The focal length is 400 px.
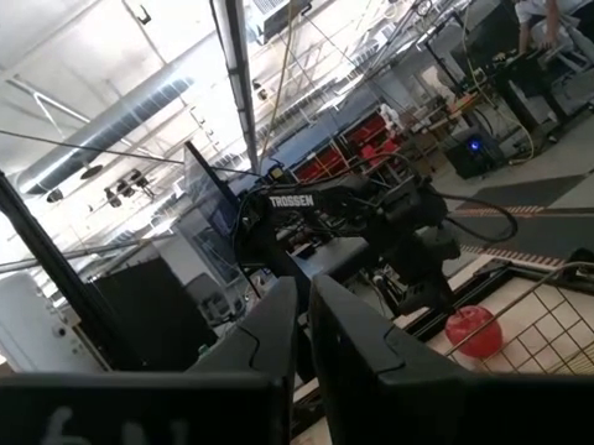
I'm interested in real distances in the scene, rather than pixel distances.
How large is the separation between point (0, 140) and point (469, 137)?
5352mm

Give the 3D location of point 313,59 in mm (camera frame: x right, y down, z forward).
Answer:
(219, -2233, 5540)

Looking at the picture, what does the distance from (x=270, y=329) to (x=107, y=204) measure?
225.62 inches

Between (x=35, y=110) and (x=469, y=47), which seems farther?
(x=469, y=47)

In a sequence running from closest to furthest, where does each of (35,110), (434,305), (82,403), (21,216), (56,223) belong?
1. (82,403)
2. (434,305)
3. (21,216)
4. (35,110)
5. (56,223)

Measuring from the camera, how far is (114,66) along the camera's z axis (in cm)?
379.3

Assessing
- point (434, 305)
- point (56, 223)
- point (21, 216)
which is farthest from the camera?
point (56, 223)

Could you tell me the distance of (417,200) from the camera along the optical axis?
23.03 inches

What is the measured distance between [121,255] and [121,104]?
6.928 ft

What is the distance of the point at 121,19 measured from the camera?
3337 millimetres

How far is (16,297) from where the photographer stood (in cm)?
444.6

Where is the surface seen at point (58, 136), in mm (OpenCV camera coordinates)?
(-2581, -932, 4133)

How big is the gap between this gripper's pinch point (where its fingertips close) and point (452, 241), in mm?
573

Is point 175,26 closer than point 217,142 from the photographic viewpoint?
Yes

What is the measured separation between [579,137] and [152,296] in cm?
459.1

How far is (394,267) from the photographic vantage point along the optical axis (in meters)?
0.661

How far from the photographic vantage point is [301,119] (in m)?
5.605

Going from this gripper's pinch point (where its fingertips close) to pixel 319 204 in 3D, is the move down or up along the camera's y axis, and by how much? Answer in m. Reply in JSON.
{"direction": "up", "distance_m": 0.049}

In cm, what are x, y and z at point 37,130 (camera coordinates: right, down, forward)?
(-262.0, -93.2, 383.4)

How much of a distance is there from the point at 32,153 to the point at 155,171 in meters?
1.595

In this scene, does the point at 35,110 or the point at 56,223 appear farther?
the point at 56,223

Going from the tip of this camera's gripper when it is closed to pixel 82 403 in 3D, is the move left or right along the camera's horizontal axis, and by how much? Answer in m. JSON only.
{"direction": "left", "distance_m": 0.021}

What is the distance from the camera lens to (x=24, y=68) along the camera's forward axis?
10.038 ft

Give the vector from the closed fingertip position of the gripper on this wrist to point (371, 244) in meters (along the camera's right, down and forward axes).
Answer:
(0.116, 0.015, 0.539)

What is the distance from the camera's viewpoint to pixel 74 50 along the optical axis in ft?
10.759

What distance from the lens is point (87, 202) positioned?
16.765ft

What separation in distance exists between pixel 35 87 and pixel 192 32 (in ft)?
5.365
